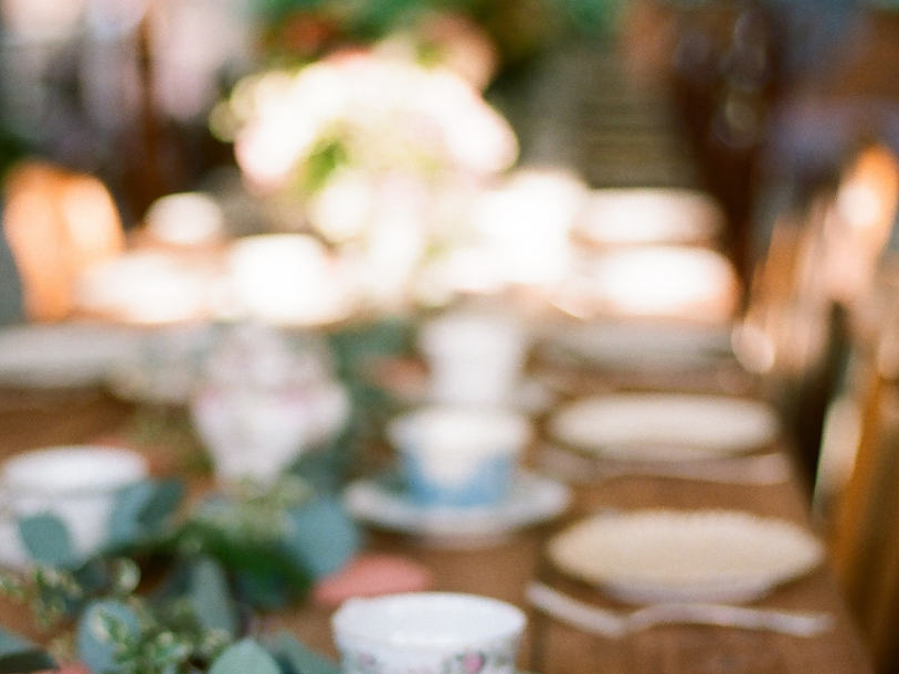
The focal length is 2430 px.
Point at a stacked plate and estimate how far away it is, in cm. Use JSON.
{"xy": [685, 555], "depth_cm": 163.3}
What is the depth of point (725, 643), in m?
1.457
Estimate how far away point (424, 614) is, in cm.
130.2
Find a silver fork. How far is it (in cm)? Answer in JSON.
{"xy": [670, 615], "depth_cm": 150.6}
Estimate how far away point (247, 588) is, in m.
1.515
